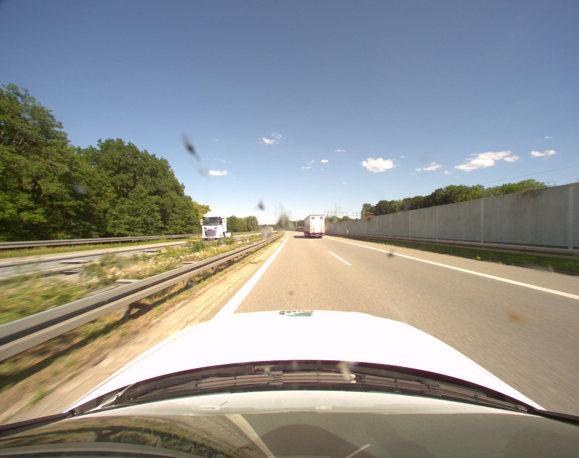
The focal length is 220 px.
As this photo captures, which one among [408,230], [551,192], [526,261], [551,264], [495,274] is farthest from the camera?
[408,230]

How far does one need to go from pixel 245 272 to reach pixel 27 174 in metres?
39.3

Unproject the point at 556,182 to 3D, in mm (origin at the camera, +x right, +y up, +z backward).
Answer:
(11393, 1913, -9368)

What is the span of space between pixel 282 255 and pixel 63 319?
1084cm

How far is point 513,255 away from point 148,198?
2056 inches

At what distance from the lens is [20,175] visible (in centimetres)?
3014

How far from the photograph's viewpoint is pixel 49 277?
2.66m

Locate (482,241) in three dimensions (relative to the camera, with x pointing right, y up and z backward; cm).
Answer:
(1111, -82, -1274)

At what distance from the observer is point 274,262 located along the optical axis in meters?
10.3

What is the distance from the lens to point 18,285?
2.57 meters

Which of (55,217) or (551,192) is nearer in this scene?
(551,192)

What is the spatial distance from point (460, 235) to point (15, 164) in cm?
5743

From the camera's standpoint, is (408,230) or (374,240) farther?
(374,240)

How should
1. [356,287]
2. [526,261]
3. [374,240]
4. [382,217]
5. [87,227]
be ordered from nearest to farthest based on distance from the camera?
[356,287] < [526,261] < [374,240] < [382,217] < [87,227]

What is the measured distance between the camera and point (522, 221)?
10.5 m

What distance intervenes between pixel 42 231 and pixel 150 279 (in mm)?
57866

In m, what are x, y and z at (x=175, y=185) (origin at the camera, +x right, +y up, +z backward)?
(-36.95, 13.05, -67.53)

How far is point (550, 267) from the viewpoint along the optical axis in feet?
25.2

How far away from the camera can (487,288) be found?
5.42 metres

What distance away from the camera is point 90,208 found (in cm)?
4254

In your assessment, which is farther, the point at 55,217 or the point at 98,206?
the point at 98,206

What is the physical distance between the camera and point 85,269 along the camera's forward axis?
3507 millimetres

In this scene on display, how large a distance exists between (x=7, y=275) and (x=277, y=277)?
542 centimetres
